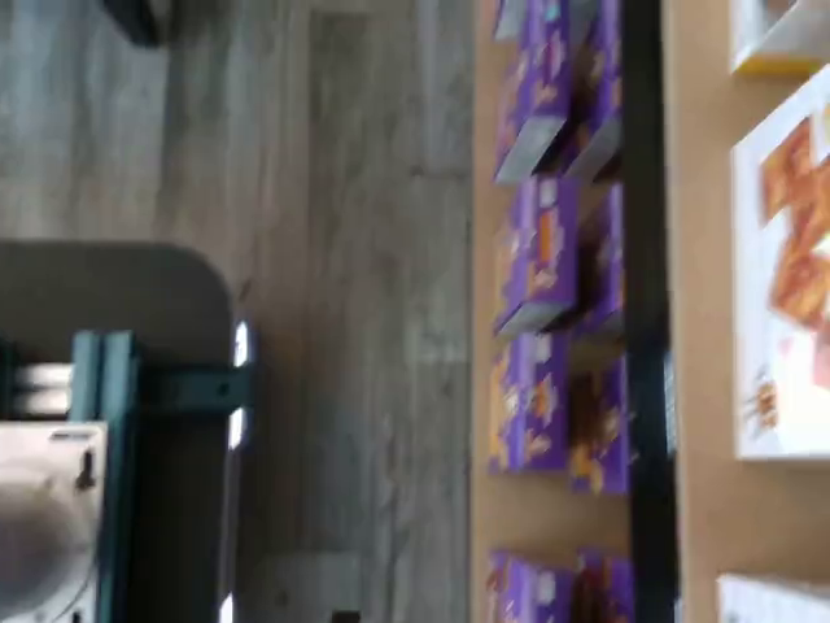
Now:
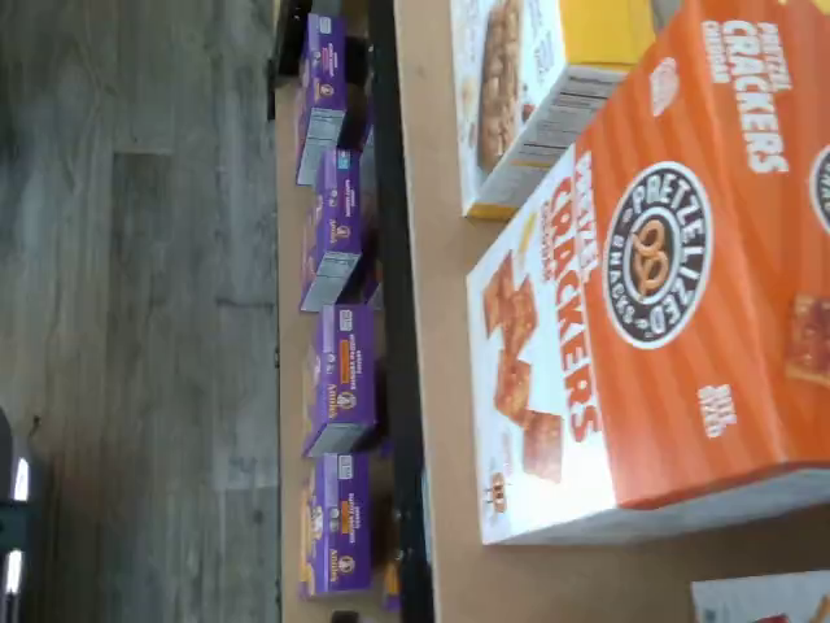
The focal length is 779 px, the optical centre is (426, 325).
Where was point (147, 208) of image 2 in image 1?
[342, 73]
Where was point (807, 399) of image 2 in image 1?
out of view
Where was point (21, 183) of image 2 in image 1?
[224, 49]
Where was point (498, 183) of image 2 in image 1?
[792, 28]
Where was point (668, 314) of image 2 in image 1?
out of view
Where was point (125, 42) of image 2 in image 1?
out of view
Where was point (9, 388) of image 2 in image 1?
[221, 253]
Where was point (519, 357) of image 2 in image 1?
[815, 250]
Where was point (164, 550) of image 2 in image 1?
[361, 414]
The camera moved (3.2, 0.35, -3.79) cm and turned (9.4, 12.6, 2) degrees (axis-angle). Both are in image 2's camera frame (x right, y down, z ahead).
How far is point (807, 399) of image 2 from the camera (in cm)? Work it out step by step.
Same point in image 1: out of view, so can't triangulate
Depth by eye ≈ 18.8 cm
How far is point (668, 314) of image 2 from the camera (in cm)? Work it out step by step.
Same point in image 1: out of view, so can't triangulate
Depth by eye ≈ 22.8 cm
